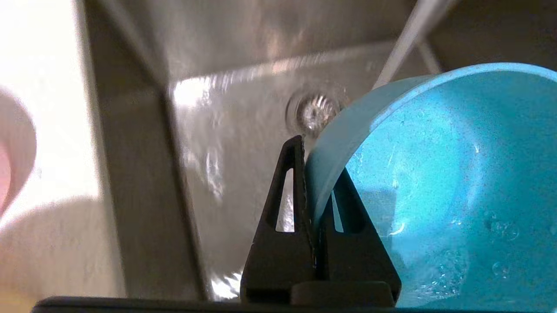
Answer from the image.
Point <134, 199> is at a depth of 0.25m.
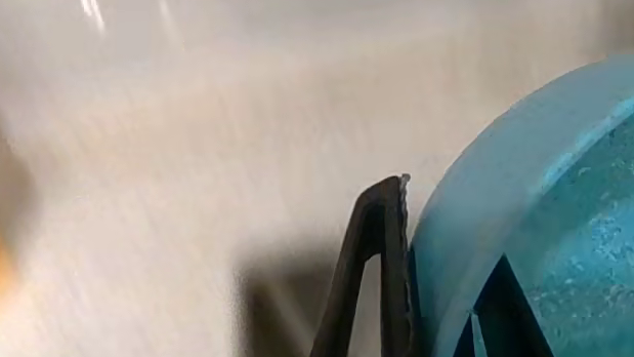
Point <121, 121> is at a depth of 0.43m.
